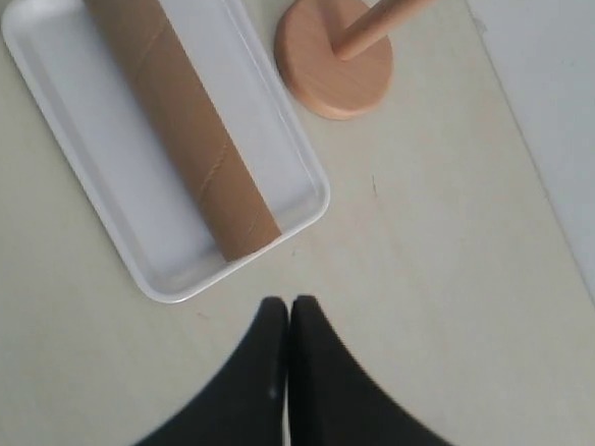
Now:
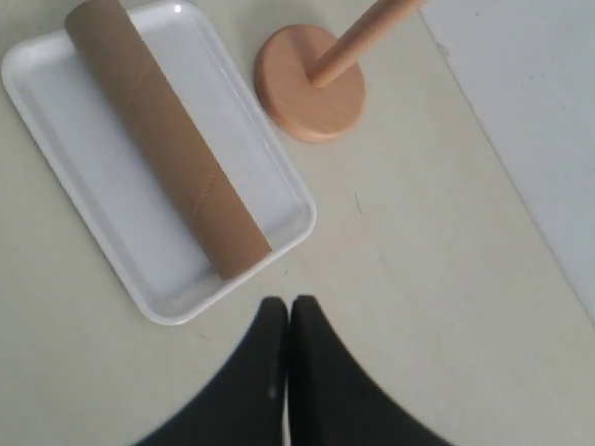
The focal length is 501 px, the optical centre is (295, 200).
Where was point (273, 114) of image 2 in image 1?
[292, 86]
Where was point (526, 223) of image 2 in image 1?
[549, 217]
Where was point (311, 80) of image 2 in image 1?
[335, 52]
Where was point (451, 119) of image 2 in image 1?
[481, 102]
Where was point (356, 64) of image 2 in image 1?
[386, 37]
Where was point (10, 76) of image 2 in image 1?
[11, 29]
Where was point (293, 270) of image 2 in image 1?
[302, 253]
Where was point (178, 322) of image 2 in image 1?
[178, 300]
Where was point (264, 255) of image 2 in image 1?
[272, 237]
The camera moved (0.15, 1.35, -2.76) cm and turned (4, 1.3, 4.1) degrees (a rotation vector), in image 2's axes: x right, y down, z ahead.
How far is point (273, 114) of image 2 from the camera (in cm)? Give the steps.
In image 1: (292, 86)
Lens distortion: small
Corrected for the turn = (292, 86) rotated by (-4, -1.3, -4.1) degrees = (274, 123)
Parallax in y = 123 - 114 = 9 px, too small to triangulate
Depth by eye ≈ 50.9 cm
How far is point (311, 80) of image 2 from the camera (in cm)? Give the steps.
In image 1: (335, 52)
Lens distortion: small
Corrected for the turn = (335, 52) rotated by (-4, -1.3, -4.1) degrees = (314, 87)
Parallax in y = 87 - 80 = 7 px, too small to triangulate
Depth by eye ≈ 52.5 cm
